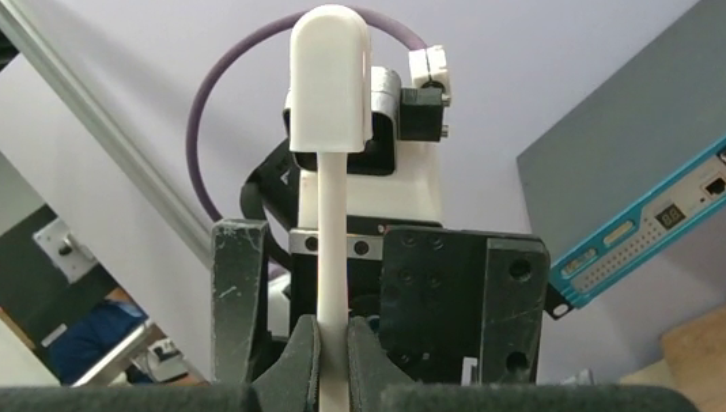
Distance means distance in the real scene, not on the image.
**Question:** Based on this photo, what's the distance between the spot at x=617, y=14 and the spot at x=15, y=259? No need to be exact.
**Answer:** 112 cm

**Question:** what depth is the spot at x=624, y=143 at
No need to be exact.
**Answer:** 51 cm

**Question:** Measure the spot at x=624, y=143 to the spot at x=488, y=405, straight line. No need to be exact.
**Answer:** 53 cm

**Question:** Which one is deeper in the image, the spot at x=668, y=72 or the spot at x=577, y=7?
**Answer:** The spot at x=577, y=7

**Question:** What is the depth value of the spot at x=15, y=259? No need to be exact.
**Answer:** 113 cm

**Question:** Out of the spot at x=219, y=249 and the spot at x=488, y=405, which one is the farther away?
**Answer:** The spot at x=219, y=249

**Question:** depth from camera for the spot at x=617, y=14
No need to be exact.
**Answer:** 65 cm

